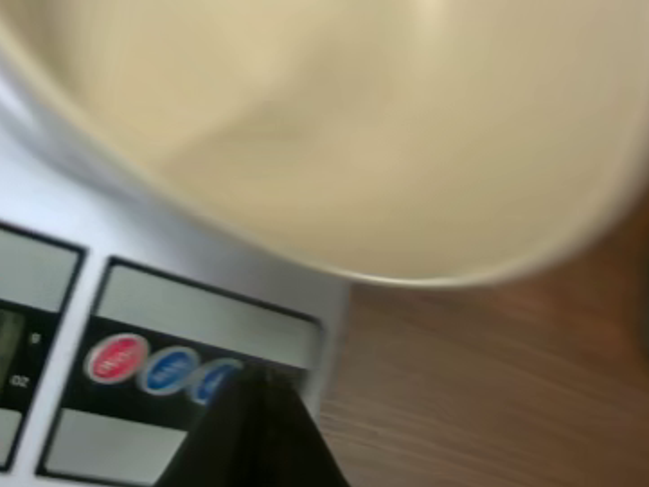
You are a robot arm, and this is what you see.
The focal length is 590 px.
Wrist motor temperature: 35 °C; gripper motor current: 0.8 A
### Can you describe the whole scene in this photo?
A pale, cream-coloured round container fills the top of the view, above a white device with a dark panel and red and blue oval buttons. A brown wood-grain surface shows at the lower right. A dark pointed shape, likely part of the gripper, pokes in from the bottom edge.

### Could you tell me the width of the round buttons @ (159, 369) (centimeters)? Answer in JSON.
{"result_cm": 1.2}

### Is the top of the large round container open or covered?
Open

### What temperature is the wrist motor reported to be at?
35 °C

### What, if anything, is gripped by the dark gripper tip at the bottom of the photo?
Nothing that can be seen

